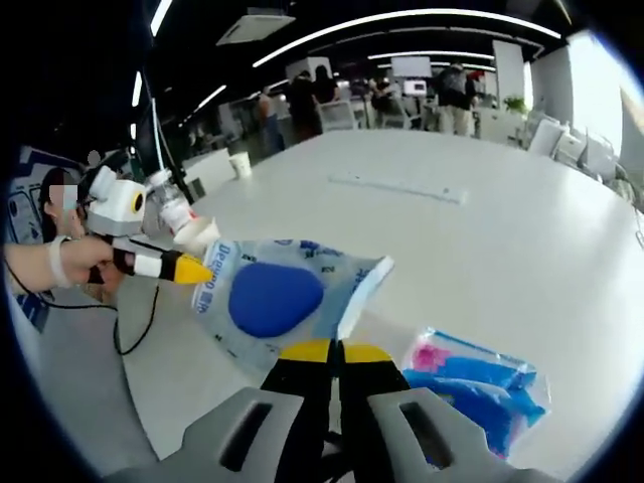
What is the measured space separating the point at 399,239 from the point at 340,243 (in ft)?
0.269

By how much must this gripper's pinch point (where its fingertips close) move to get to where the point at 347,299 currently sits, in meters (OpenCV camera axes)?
(0.000, -0.017, 0.021)

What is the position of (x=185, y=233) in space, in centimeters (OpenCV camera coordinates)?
(-22.6, -1.8, 27.4)

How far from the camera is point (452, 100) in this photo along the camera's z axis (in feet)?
5.505

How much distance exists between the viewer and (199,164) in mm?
1625

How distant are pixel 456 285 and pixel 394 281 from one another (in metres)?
0.071

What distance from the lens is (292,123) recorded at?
308.1 cm

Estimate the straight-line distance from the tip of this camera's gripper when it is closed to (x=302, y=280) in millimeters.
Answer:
72

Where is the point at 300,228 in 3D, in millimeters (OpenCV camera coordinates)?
(-51, -27, 346)

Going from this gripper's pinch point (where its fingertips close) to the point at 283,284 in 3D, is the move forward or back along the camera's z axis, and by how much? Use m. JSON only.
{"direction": "forward", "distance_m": 0.061}

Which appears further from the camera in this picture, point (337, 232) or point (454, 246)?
point (337, 232)

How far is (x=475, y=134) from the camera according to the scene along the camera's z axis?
1975 mm

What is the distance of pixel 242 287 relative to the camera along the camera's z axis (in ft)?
0.680

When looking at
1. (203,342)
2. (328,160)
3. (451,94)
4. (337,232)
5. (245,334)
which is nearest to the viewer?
(245,334)

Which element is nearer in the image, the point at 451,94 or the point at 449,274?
the point at 449,274

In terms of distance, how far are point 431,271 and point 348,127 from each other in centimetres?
278.0

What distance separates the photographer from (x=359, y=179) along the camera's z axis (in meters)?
0.453

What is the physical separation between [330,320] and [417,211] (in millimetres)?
249

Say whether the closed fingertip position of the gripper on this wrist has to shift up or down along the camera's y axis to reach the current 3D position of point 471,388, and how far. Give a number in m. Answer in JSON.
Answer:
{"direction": "down", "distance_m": 0.044}

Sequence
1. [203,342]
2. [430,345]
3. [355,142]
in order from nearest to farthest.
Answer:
[430,345] < [203,342] < [355,142]

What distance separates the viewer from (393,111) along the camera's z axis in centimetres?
227.9

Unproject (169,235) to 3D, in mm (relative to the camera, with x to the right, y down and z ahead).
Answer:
(-448, -27, 466)

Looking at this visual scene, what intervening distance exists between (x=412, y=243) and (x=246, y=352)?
235 millimetres

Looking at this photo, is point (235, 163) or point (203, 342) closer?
point (203, 342)

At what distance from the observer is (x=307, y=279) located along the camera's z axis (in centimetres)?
18.3

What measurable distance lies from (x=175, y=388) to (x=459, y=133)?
2.892 m

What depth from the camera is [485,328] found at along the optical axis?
0.155 m
